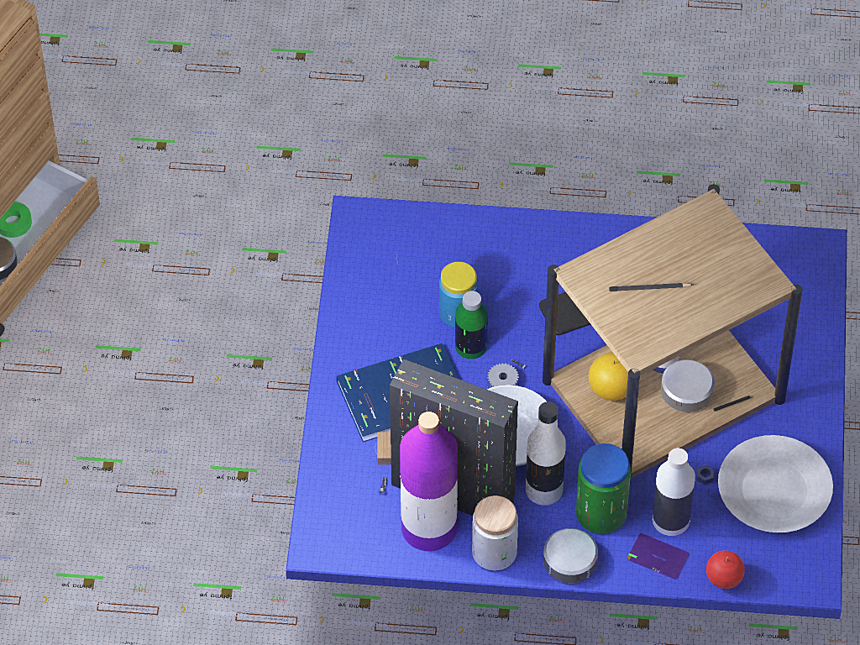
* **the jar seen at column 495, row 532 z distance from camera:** 5.04 m
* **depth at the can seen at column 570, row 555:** 5.11 m
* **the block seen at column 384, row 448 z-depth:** 5.25 m
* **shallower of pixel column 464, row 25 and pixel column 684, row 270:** pixel column 684, row 270
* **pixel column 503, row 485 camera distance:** 5.09 m
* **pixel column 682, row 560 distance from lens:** 5.15 m
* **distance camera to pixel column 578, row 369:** 5.34 m
